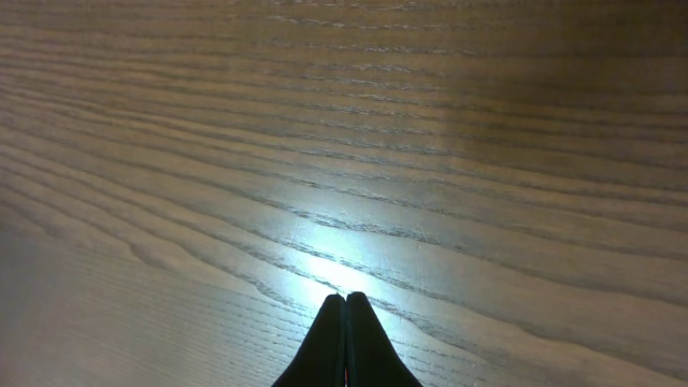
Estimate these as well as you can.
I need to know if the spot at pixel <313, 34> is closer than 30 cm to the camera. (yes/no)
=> Yes
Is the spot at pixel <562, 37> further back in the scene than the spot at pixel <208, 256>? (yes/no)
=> No
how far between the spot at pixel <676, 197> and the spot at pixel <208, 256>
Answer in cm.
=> 20.5 cm
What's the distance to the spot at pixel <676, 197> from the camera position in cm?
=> 11.6 cm
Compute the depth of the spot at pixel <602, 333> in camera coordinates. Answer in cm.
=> 13.4 cm
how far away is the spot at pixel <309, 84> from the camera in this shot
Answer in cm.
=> 15.0 cm
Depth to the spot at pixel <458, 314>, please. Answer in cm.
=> 15.3 cm
